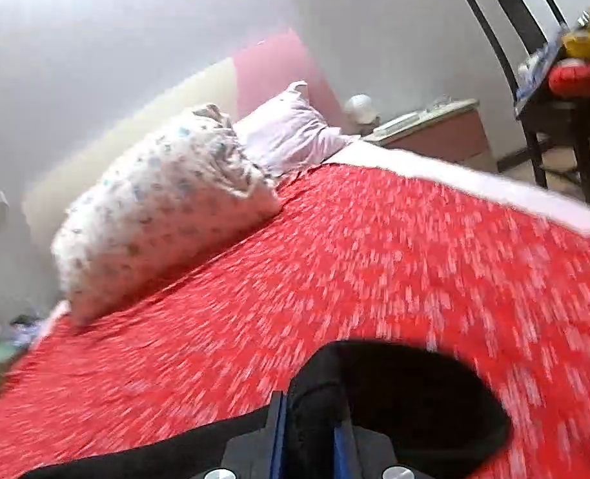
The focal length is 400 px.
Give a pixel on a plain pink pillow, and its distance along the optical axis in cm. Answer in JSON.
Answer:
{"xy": [290, 134], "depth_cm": 144.5}

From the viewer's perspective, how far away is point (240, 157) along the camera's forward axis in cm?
102.1

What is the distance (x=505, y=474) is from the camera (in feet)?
0.590

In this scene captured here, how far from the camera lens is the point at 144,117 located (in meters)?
1.589

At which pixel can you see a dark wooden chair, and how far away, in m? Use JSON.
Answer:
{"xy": [555, 95], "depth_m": 1.024}

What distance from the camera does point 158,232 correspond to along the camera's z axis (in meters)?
0.983

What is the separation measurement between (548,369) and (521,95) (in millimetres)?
1279

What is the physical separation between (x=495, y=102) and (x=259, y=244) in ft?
4.930

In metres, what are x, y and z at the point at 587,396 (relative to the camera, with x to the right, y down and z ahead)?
(0.187, 0.092, 0.189)

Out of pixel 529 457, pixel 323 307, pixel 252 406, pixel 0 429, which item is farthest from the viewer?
pixel 0 429

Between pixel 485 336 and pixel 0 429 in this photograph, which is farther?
pixel 0 429

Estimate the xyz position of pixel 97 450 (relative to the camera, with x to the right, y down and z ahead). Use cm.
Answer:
(-26.6, 26.6, 42.4)

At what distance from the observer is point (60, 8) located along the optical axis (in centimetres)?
148.7

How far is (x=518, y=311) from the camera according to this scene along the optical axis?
29.5 centimetres

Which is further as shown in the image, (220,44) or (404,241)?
(220,44)

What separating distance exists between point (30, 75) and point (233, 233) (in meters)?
1.520

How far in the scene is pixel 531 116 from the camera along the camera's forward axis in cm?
116.4

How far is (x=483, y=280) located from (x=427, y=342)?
93 millimetres

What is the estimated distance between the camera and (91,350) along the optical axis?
0.847 m

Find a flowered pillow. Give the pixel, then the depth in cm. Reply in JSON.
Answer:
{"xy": [161, 211], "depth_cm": 97.6}
